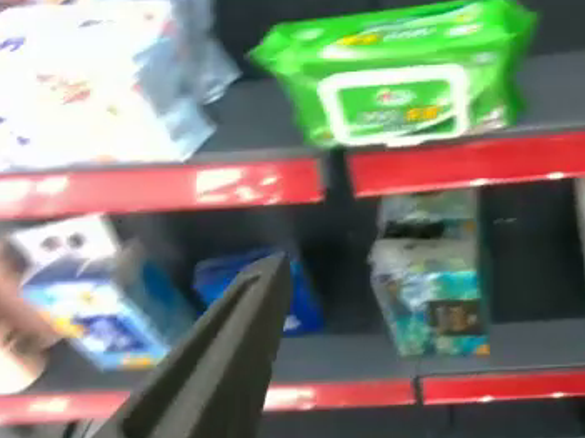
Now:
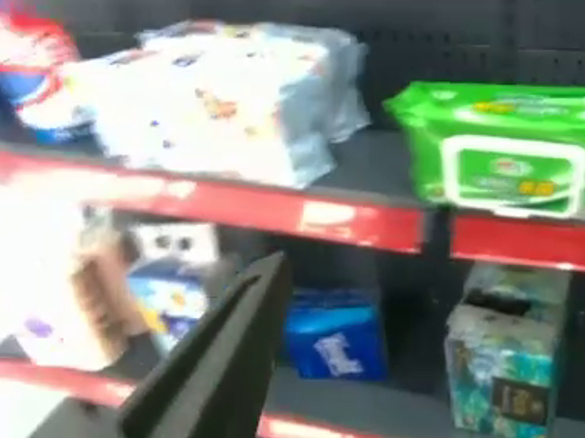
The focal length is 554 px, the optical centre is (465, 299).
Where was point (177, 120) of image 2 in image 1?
[26, 112]
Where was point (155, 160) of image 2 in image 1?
[13, 160]
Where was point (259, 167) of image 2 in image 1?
[133, 146]
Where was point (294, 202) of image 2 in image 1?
[182, 175]
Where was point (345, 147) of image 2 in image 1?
[220, 105]
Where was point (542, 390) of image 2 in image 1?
[473, 303]
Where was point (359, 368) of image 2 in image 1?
[295, 323]
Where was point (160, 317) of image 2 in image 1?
[73, 321]
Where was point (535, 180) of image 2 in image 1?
[419, 106]
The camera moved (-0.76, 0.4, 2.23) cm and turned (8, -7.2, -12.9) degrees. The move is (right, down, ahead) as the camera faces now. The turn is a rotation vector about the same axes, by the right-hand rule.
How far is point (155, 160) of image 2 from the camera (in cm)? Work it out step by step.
Same point in image 1: (13, 160)
Lens distortion: small
Corrected for the turn = (13, 160) rotated by (-8, 7.2, 12.9) degrees = (159, 169)
Shift in y = 169 − 160 = 9 px, too small to triangulate
Depth ≈ 56.2 cm
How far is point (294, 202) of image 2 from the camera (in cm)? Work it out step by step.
Same point in image 1: (182, 175)
Lens distortion: small
Corrected for the turn = (182, 175) rotated by (-8, 7.2, 12.9) degrees = (294, 210)
Shift in y = 210 − 202 = 8 px, too small to triangulate
Depth ≈ 53.3 cm
